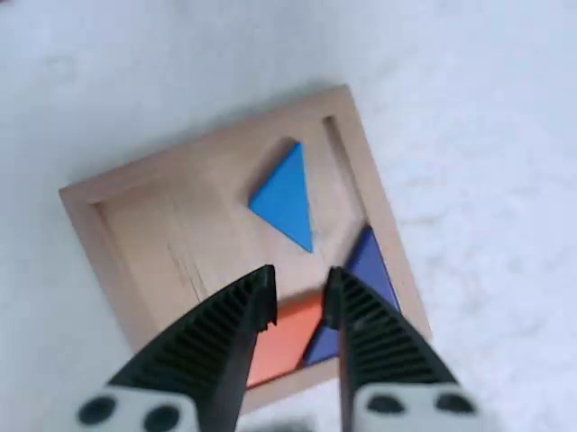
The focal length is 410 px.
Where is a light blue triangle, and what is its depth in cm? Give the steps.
Pixel: (287, 198)
Edges: (248, 203), (308, 196)
Apparent size = √((308 - 248)² + (203 - 196)²) = 60 px
True size ≈ 2.4 cm
Distance from the camera = focal length · true size / apparent size = 410 · 2.4 / 60 = 16.4 cm
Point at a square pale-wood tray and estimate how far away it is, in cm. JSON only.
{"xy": [81, 225], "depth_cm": 15.5}
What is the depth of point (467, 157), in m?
0.176
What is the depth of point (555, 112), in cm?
17.6
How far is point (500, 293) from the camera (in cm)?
18.9
